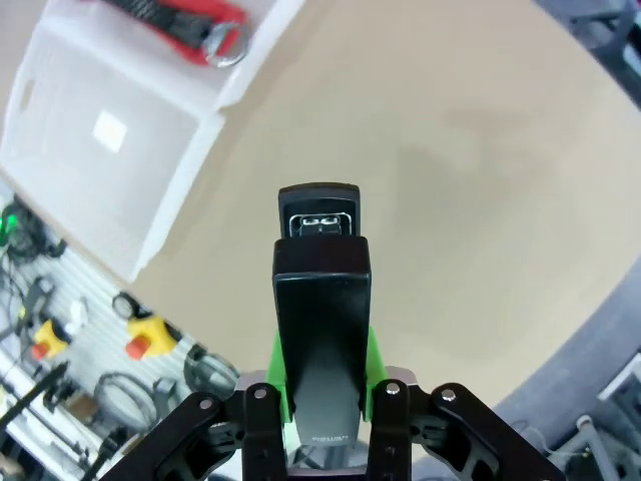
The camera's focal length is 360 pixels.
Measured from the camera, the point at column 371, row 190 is 372 millimetres away.
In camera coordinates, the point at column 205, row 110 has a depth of 302 millimetres.
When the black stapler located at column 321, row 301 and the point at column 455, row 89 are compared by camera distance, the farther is the point at column 455, row 89.
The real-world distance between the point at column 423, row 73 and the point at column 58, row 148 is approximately 484 millimetres.
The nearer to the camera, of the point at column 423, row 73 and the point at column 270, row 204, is the point at column 423, row 73.
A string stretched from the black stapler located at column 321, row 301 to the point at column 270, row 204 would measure 309 millimetres.
